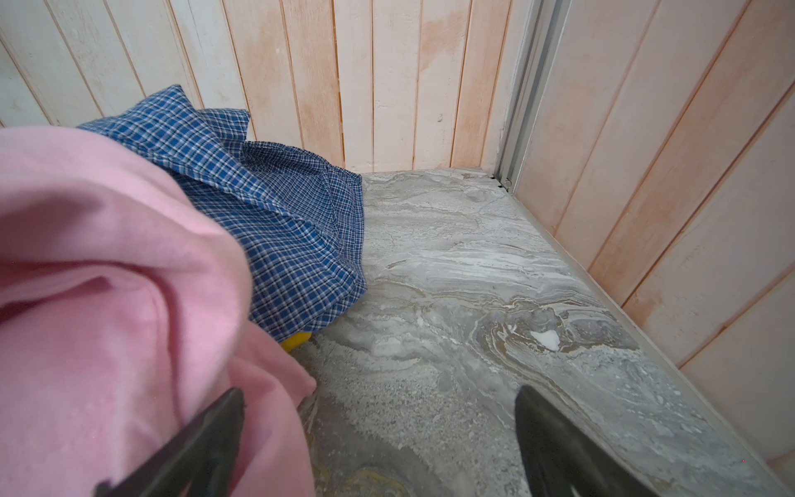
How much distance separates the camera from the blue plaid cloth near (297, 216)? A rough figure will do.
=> 18 cm
